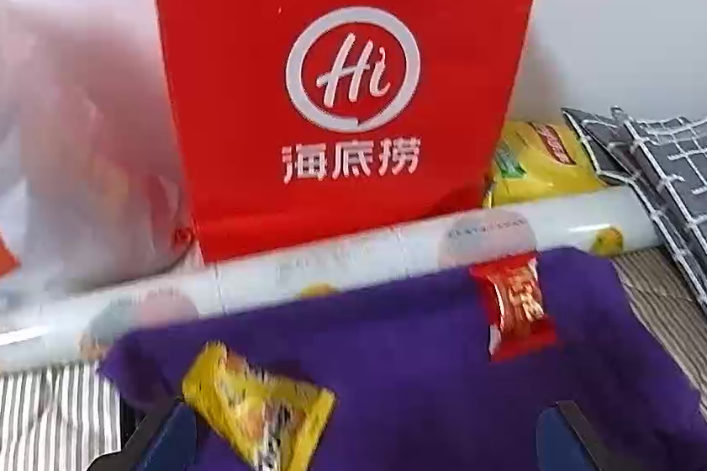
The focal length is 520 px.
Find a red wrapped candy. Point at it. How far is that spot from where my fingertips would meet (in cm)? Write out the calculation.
Where the fingertips would meet: at (366, 403), depth ≈ 13.1 cm
Red wrapped candy: at (517, 306), depth ≈ 34.0 cm
Ahead = object depth − fingertip depth = 34.0 − 13.1 = 20.9 cm
Right of the fingertips ≈ 10.2 cm
Down from the fingertips ≈ -0.9 cm
Straight-line distance = √(ahead² + right² + down²) = √(20.9² + 10.2² + (-0.9)²) = 23.3 cm
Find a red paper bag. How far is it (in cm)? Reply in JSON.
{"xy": [349, 66], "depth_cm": 29.6}
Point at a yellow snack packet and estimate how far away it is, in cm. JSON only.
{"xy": [265, 420], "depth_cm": 25.6}
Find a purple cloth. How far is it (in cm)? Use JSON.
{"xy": [399, 453], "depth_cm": 28.6}
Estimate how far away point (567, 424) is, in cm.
9.8
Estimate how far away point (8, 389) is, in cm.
29.1
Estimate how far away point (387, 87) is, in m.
0.311
